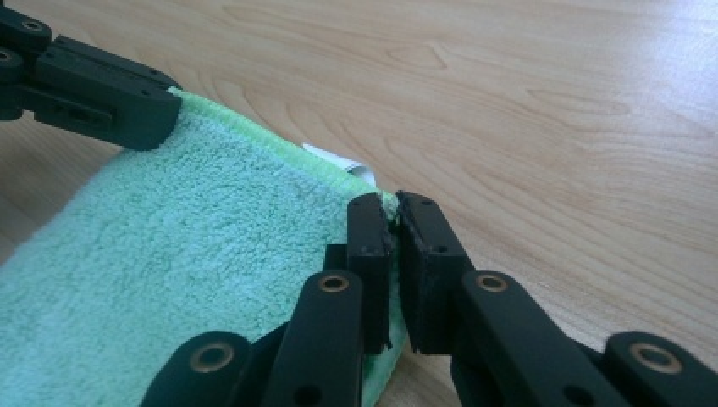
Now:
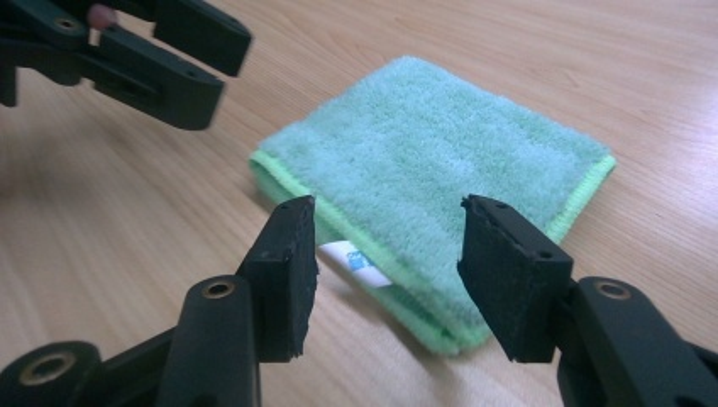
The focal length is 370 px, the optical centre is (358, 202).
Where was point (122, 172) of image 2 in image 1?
out of view
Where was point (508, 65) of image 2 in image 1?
[357, 51]
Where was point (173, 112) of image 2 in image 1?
moved
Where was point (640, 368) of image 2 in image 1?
on the gripper
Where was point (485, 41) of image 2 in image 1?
[331, 18]
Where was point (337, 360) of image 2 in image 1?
out of view
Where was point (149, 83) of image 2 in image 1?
moved
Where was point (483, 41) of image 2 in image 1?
[328, 19]
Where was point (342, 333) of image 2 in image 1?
out of view
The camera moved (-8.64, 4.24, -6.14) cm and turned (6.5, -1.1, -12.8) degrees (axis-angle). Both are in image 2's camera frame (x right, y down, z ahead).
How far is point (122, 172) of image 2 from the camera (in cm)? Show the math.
Same point in image 1: out of view, so can't triangulate
Depth by eye: about 20.3 cm
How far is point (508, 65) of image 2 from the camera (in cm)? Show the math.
Same point in image 1: (357, 51)
Lens distortion: small
Corrected for the turn = (357, 51) rotated by (-6.5, 1.1, 12.8) degrees = (392, 102)
Shift in x = 392 - 508 = -116 px
Pixels from centre = 392 - 358 = 34 px
Depth = (focal length * move right - pixels from centre * move ahead) / shift = (370 * (-8.64) - 34 * (-6.14)) / (-116) = (-3196.8 - (-208.76)) / (-116) = -2988.04 / (-116) = 25.8 cm
